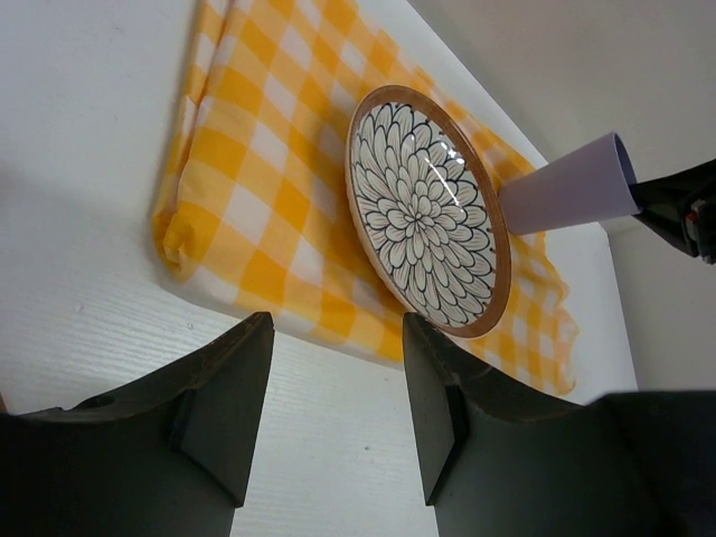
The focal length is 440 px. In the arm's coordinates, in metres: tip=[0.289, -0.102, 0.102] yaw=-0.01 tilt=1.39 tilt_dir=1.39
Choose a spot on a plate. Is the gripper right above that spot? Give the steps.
Plate: pixel (425, 207)
Where the gripper would land: (210, 370)
Error right in the image ≈ 0.163 m
Error up in the image ≈ 0.162 m
Image right, in the arm's axes = (cos(yaw), sin(yaw)) = (cos(-0.01), sin(-0.01)) = (1.000, -0.010)
Image up, in the arm's axes = (-sin(yaw), cos(yaw)) = (0.010, 1.000)
Move = error right × image right + error up × image up = 0.163 × (1.000, -0.010) + 0.162 × (0.010, 1.000) = (0.165, 0.160) m
Target = tip + move = (0.289, -0.102) + (0.165, 0.160) = (0.454, 0.058) m
Distance to move = √(0.165² + 0.160²) = 0.230 m
Lined up (within 0.02 m)? 0.230 ≥ 0.02, so no
